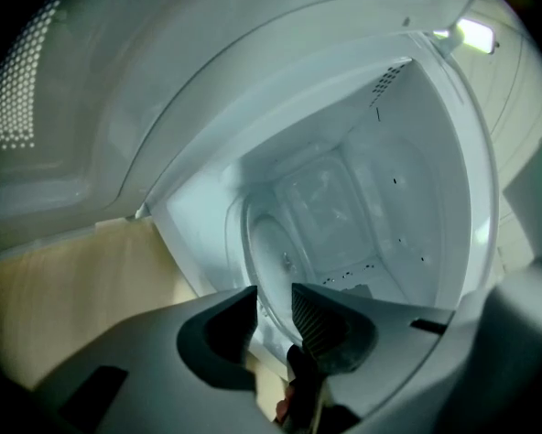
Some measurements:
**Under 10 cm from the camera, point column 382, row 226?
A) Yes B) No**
B) No

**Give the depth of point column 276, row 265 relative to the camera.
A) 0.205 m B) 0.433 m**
A) 0.205 m

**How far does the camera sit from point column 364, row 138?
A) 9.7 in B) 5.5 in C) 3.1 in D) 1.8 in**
B) 5.5 in

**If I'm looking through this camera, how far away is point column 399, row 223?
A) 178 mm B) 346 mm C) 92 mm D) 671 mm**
A) 178 mm

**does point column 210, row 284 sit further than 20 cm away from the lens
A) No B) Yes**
A) No

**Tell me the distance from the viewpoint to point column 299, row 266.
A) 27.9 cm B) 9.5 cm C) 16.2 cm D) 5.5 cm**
A) 27.9 cm

